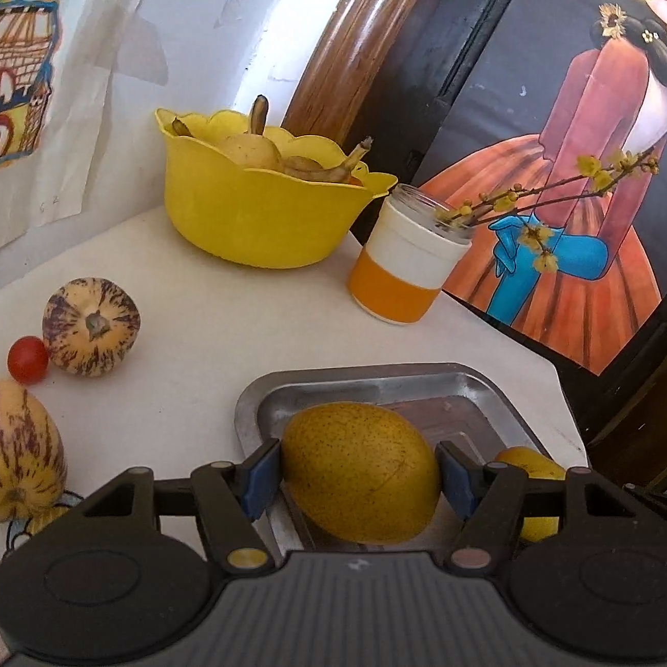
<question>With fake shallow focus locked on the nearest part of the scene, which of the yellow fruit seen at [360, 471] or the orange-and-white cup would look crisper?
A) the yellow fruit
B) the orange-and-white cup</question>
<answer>A</answer>
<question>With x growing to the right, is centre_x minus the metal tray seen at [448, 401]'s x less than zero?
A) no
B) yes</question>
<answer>B</answer>
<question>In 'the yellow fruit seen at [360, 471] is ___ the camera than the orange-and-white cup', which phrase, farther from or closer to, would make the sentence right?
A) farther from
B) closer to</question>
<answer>B</answer>
